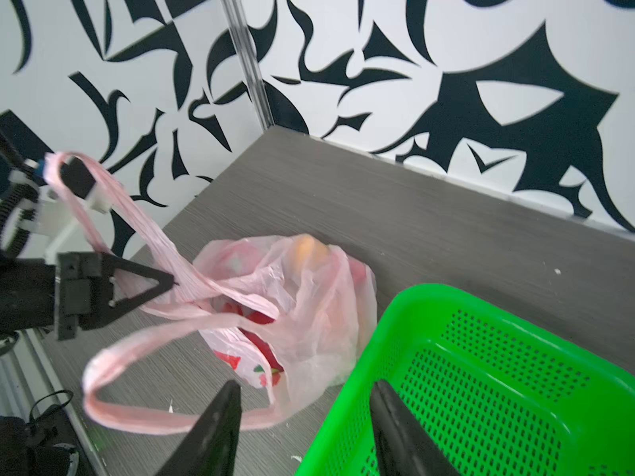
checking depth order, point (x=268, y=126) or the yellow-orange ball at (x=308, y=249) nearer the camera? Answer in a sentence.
Of the yellow-orange ball at (x=308, y=249) and point (x=268, y=126), the one nearer the lens is the yellow-orange ball at (x=308, y=249).
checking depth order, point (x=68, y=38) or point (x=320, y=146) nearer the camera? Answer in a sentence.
Of point (x=320, y=146) and point (x=68, y=38), the one nearer the lens is point (x=68, y=38).
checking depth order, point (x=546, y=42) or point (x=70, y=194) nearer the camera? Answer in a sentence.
Of point (x=70, y=194) and point (x=546, y=42), the one nearer the lens is point (x=70, y=194).
